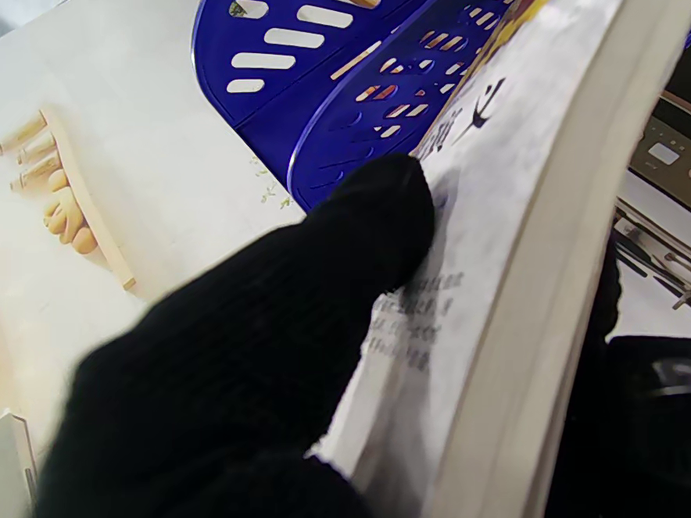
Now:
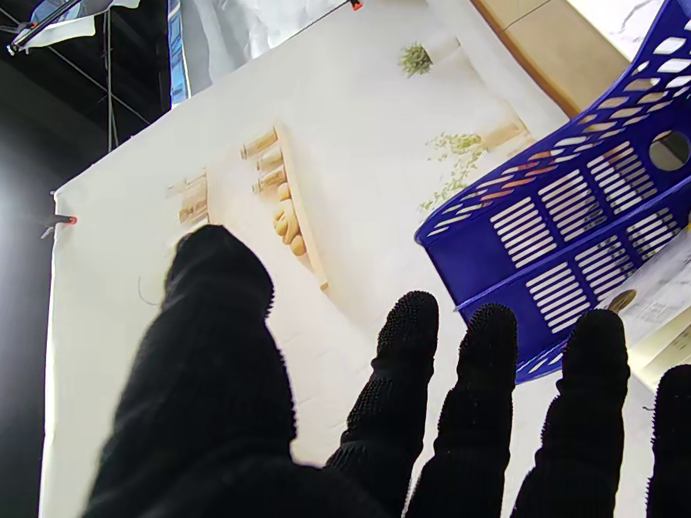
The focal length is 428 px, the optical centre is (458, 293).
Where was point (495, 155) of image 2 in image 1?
hidden
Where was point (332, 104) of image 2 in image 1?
[121, 71]
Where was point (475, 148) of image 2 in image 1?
hidden
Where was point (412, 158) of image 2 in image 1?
hidden
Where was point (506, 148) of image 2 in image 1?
hidden
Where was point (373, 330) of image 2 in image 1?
hidden
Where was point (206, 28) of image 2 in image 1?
out of view
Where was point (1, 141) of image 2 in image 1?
out of view
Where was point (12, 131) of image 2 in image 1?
out of view
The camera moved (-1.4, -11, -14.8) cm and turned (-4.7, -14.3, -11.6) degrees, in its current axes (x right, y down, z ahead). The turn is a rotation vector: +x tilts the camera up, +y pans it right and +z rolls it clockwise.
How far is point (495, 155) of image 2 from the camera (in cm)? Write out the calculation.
In image 1: hidden, so can't triangulate
Estimated depth ≈ 73.7 cm
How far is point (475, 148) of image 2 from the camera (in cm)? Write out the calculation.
In image 1: hidden, so can't triangulate
Estimated depth ≈ 75.6 cm
